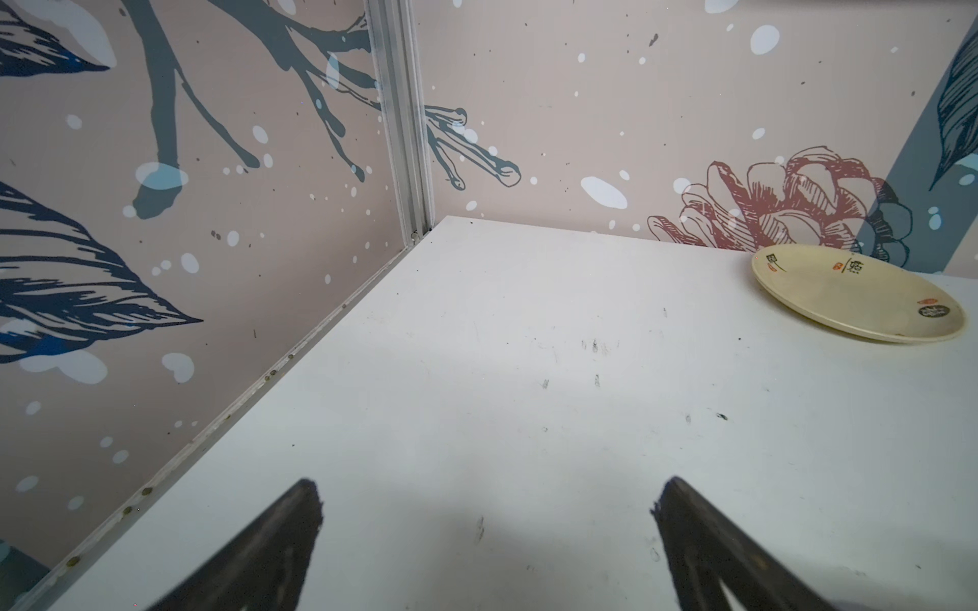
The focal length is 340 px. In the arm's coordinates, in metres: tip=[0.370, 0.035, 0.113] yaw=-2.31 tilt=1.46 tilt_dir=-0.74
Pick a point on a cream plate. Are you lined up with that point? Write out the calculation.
Cream plate: at (850, 291)
Spot straight below the gripper: below the image
Offset right in the image ≈ 0.363 m
Offset up in the image ≈ 0.235 m
Image right, in the arm's axes = (cos(yaw), sin(yaw)) = (cos(-2.31), sin(-2.31)) = (-0.674, -0.739)
Image up, in the arm's axes = (-sin(yaw), cos(yaw)) = (0.739, -0.674)
Move = offset right × image right + offset up × image up = 0.363 × (-0.674, -0.739) + 0.235 × (0.739, -0.674) = (-0.071, -0.427) m
Target = tip + move = (0.370, 0.035) + (-0.071, -0.427) = (0.299, -0.392) m
Length of the move = √((-0.071)² + (-0.427)²) = 0.433 m
Lined up (within 0.02 m)? 0.433 ≥ 0.02, so no
